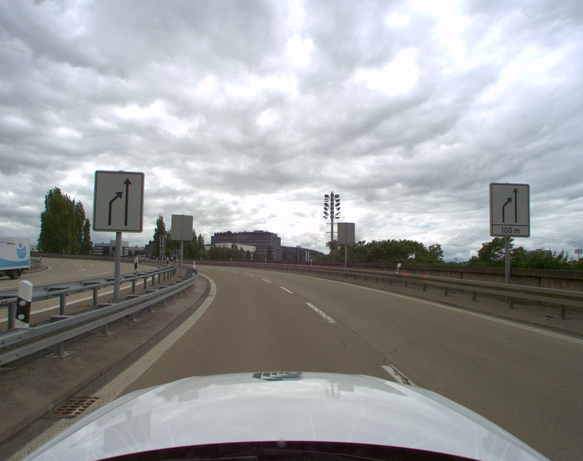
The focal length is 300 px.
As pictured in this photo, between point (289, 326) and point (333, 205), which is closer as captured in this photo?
point (289, 326)

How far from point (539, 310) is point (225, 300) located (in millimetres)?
9290

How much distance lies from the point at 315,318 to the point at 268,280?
12891 mm

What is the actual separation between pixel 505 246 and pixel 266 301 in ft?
178

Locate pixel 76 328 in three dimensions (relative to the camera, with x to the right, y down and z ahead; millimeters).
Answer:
(-3166, 1422, 4172)

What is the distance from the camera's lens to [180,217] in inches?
719

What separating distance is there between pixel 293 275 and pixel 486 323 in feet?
61.6

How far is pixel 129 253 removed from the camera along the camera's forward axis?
187 ft

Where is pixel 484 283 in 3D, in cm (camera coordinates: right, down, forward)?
(540, 151, 883)

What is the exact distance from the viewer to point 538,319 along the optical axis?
22.0 ft

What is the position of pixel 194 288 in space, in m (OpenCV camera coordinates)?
(-5.07, 2.95, 15.25)

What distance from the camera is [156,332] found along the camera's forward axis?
6.14 meters

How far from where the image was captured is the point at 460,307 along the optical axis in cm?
864

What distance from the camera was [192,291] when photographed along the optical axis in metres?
13.8

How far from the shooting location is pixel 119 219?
25.9 ft

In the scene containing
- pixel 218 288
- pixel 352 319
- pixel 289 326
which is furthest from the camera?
pixel 218 288

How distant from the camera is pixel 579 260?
1895 inches

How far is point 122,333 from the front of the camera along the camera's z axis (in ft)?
18.5

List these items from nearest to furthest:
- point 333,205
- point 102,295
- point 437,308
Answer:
point 437,308, point 102,295, point 333,205

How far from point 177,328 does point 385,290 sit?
893 centimetres

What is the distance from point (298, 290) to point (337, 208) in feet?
142

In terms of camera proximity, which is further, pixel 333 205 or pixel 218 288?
pixel 333 205

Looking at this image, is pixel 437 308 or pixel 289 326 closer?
pixel 289 326
